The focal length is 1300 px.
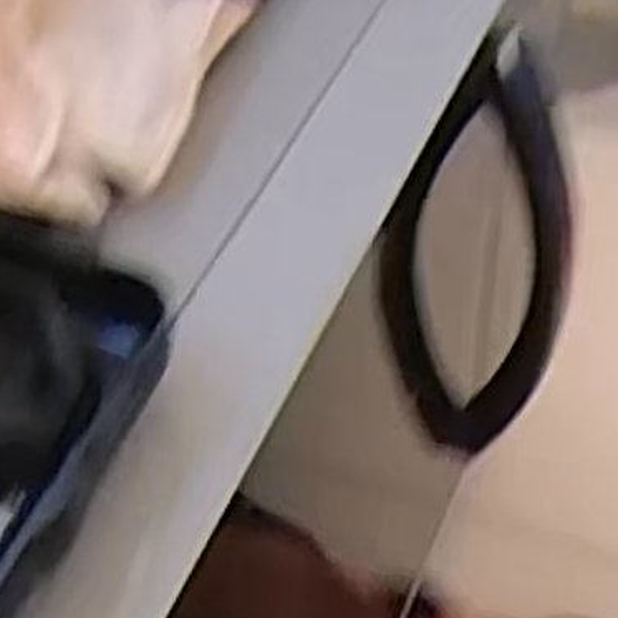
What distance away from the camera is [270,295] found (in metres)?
0.433

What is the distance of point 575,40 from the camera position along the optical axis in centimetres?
112.4

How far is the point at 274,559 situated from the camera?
0.511 m

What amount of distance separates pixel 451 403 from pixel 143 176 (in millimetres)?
222

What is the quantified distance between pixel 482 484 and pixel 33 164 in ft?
1.083

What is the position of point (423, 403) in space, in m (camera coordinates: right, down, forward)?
(0.044, 0.036, 0.495)

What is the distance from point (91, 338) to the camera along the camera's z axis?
0.267 m

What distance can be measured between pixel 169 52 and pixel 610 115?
19.68 inches

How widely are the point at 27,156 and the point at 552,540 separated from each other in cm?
35.0

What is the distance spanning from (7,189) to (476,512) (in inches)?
13.20

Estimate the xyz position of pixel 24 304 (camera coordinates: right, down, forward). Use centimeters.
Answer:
(-5.6, -0.1, 25.6)

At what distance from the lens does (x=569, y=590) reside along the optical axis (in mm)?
569

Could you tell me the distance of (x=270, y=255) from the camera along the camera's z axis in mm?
427

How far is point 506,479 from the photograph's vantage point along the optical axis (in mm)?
571

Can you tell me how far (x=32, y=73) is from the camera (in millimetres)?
305

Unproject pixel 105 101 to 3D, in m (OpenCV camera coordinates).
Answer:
(-0.048, -0.049, 0.305)

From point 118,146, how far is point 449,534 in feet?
1.063

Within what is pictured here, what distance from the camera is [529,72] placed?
380mm
